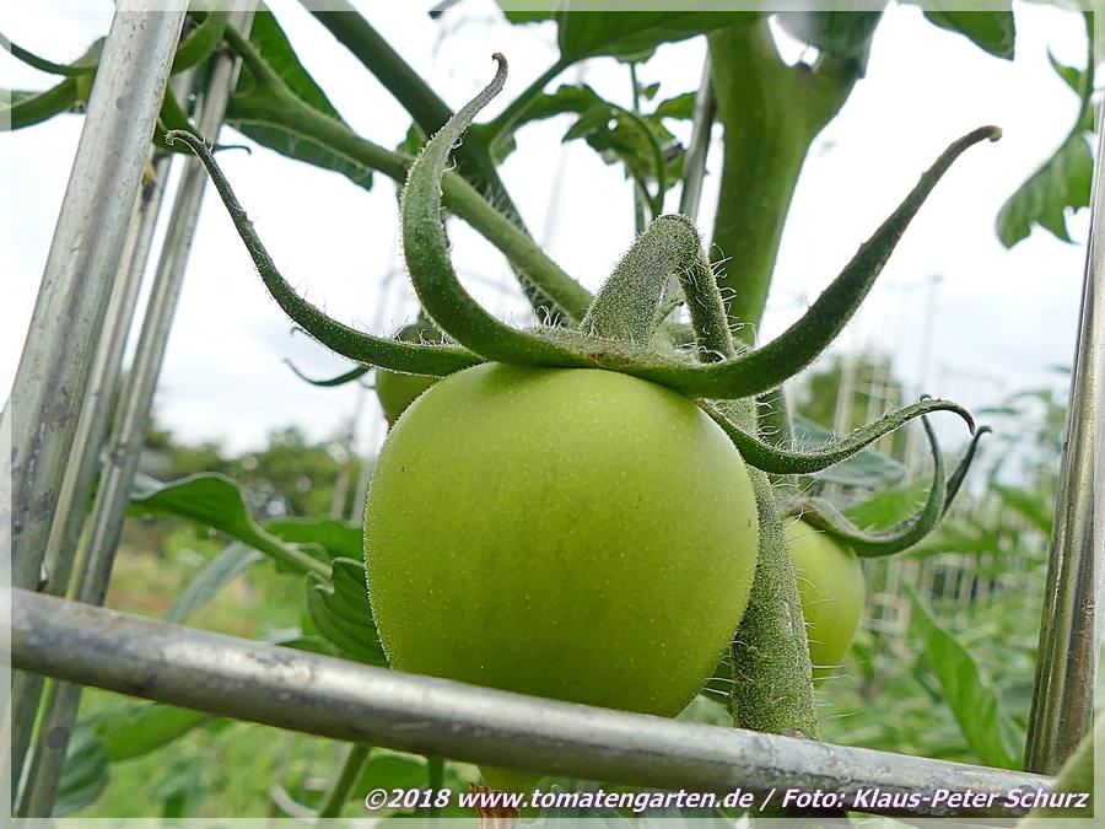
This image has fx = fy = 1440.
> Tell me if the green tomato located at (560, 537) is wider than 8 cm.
no
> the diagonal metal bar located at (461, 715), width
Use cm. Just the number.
0.6
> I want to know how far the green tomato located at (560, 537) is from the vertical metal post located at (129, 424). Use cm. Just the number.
12.6
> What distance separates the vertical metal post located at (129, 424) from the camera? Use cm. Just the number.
24.7
